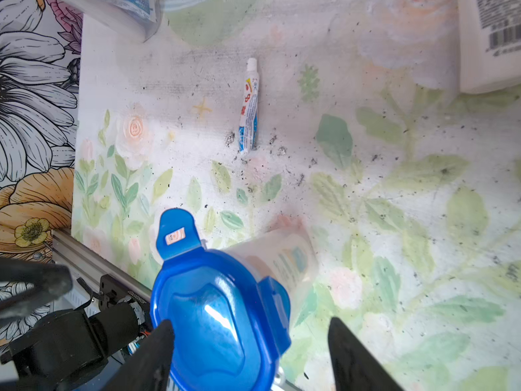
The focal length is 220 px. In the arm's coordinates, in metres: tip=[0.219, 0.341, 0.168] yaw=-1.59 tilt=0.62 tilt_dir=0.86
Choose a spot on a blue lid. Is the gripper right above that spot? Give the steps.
Blue lid: pixel (227, 313)
Going straight down, the gripper lands at: (324, 240)
Offset right in the picture ~ -0.025 m
Offset up in the picture ~ -0.010 m
Picture right, in the arm's axes = (cos(yaw), sin(yaw)) = (cos(-1.59), sin(-1.59)) = (-0.019, -1.000)
Picture up, in the arm's axes = (-sin(yaw), cos(yaw)) = (1.000, -0.019)
Move = offset right * picture right + offset up * picture up = -0.025 * (-0.019, -1.000) + (-0.010) * (1.000, -0.019) = (-0.010, 0.025) m
Goal = tip + move = (0.219, 0.341) + (-0.010, 0.025) = (0.209, 0.366) m
Length of the move = sqrt((-0.010)**2 + 0.025**2) = 0.027 m
Lined up (within 0.02 m)? 0.027 >= 0.02, so no
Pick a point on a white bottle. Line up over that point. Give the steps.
White bottle: pixel (502, 59)
Going straight down, the gripper lands at: (324, 240)
Offset right in the picture ~ 0.115 m
Offset up in the picture ~ 0.136 m
Picture right, in the arm's axes = (cos(yaw), sin(yaw)) = (cos(-1.59), sin(-1.59)) = (-0.019, -1.000)
Picture up, in the arm's axes = (-sin(yaw), cos(yaw)) = (1.000, -0.019)
Move = offset right * picture right + offset up * picture up = 0.115 * (-0.019, -1.000) + 0.136 * (1.000, -0.019) = (0.134, -0.118) m
Goal = tip + move = (0.219, 0.341) + (0.134, -0.118) = (0.353, 0.223) m
Length of the move = sqrt(0.134**2 + (-0.118)**2) = 0.179 m
Lined up before moving (within 0.02 m)? 0.179 >= 0.02, so no
